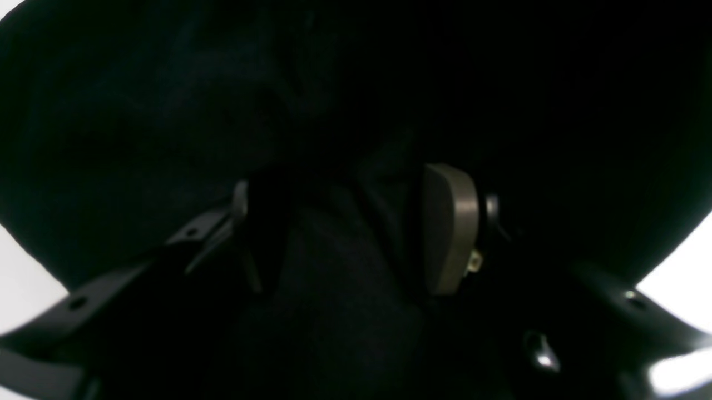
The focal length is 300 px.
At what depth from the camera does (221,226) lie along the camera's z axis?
7.6 cm

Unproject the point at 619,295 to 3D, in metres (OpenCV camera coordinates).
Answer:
(0.048, 0.017, 0.055)

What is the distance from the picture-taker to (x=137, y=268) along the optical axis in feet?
0.204

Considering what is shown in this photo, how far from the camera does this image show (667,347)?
0.147 feet

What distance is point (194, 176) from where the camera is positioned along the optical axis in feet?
0.368

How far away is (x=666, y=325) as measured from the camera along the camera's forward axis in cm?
4.9

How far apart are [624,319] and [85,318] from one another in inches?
3.55

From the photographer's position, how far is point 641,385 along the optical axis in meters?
0.043

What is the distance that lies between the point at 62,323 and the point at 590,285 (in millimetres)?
93

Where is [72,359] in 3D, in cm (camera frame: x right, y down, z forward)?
(-4.5, 2.4, 4.6)

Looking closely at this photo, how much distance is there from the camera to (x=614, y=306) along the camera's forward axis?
0.052 metres

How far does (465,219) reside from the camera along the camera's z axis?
0.075 metres

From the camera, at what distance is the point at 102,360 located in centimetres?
5.0

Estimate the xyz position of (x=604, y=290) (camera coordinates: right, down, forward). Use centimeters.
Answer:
(4.5, 1.6, 5.6)
